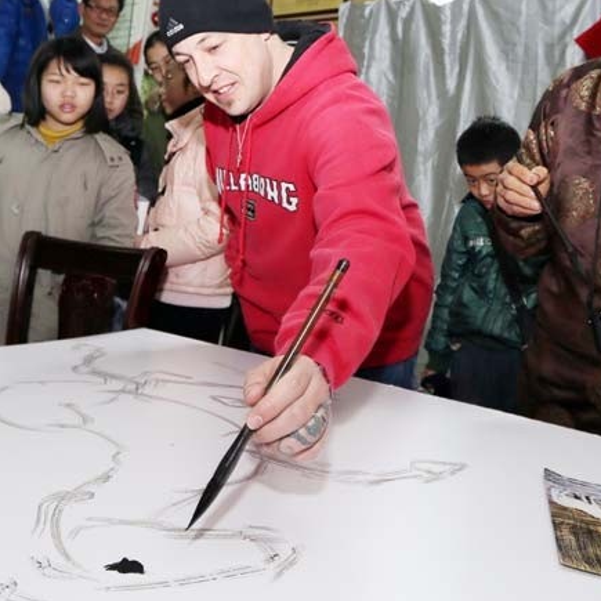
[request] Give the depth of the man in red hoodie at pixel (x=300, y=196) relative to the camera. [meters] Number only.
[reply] 1.146
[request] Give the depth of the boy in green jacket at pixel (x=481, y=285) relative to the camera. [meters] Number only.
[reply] 2.267
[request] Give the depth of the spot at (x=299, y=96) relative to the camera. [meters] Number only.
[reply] 1.137
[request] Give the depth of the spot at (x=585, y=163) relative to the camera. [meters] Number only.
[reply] 1.171
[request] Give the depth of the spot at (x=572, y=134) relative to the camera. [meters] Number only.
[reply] 1.196
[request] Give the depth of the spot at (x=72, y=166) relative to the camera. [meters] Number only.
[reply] 2.000
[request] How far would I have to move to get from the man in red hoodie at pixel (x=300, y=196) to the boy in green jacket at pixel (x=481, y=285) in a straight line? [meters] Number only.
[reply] 1.221
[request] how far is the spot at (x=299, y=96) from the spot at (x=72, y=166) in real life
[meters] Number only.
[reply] 1.094
